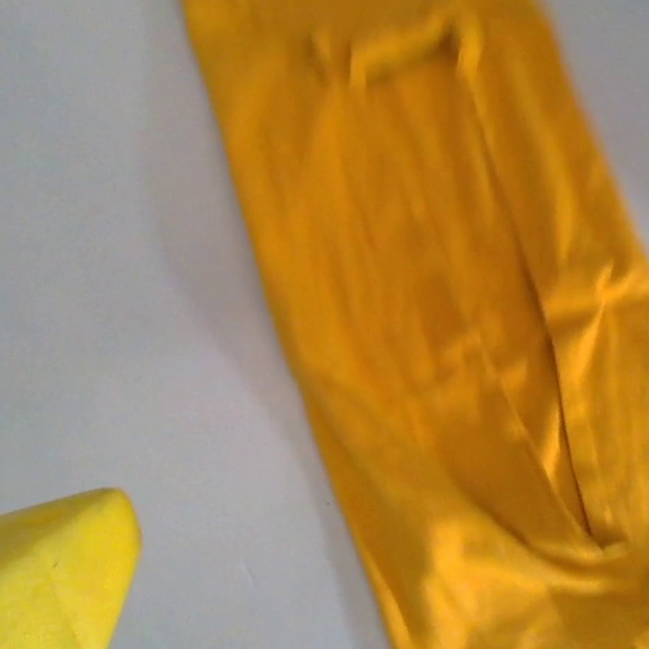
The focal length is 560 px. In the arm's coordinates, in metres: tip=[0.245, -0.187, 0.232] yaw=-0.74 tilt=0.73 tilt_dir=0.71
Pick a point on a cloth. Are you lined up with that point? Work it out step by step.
Cloth: at (445, 325)
Spot straight below the gripper: (368, 482)
Gap right in the picture: about 0.044 m
Gap up in the picture: about 0.086 m
Picture right, in the arm's axes = (cos(yaw), sin(yaw)) = (cos(-0.74), sin(-0.74)) = (0.738, -0.674)
Picture up, in the arm's axes = (-sin(yaw), cos(yaw)) = (0.674, 0.738)
Move = gap right * picture right + gap up * picture up = 0.044 * (0.738, -0.674) + 0.086 * (0.674, 0.738) = (0.090, 0.034) m
Goal = tip + move = (0.245, -0.187) + (0.090, 0.034) = (0.335, -0.153) m
Length of the move = sqrt(0.090^2 + 0.034^2) = 0.096 m
Lined up (within 0.02 m)? 0.096 >= 0.02, so no
